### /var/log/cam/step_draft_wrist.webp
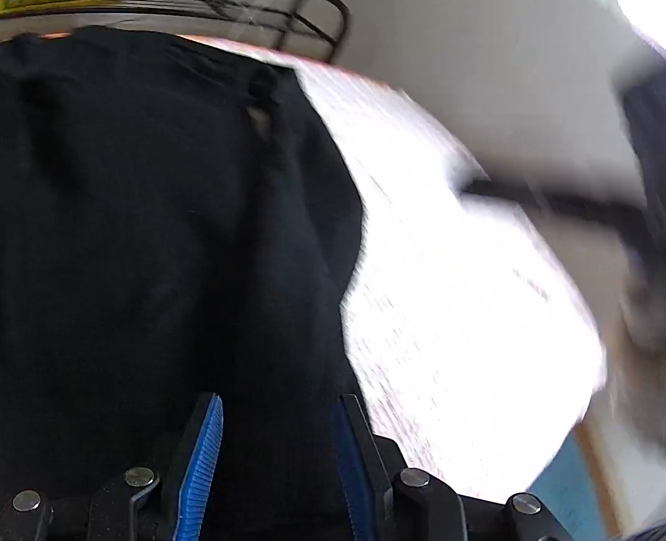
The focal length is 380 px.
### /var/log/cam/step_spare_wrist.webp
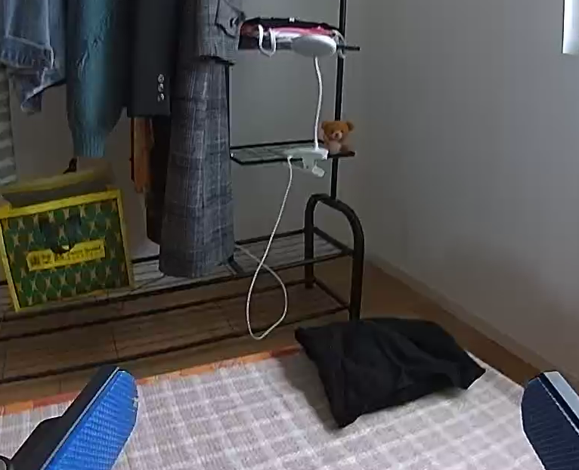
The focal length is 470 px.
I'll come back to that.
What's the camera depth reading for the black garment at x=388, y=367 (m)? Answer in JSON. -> {"value_m": 0.670}
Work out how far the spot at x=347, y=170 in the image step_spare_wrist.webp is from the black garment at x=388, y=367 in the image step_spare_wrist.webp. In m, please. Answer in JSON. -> {"value_m": 1.269}
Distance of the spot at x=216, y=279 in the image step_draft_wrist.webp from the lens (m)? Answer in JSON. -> {"value_m": 0.207}
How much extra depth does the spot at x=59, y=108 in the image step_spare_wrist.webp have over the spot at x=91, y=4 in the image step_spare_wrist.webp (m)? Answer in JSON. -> {"value_m": 0.332}
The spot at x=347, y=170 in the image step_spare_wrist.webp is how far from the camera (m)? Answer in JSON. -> {"value_m": 1.850}
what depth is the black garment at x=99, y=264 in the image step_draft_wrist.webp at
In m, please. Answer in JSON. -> {"value_m": 0.177}
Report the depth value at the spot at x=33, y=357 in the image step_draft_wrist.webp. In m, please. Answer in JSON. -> {"value_m": 0.132}
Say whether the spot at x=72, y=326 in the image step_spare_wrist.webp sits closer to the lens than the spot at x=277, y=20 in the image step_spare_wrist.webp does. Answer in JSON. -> {"value": false}
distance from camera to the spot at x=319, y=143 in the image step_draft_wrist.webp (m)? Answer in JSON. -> {"value_m": 0.349}
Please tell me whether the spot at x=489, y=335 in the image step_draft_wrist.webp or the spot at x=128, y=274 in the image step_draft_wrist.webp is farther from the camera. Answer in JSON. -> {"value": "spot at x=489, y=335 in the image step_draft_wrist.webp"}
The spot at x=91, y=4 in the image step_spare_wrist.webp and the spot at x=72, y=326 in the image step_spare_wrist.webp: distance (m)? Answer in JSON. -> {"value_m": 0.947}
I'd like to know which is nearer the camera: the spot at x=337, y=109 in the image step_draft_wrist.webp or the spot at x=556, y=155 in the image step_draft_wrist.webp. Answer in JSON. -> {"value": "spot at x=337, y=109 in the image step_draft_wrist.webp"}
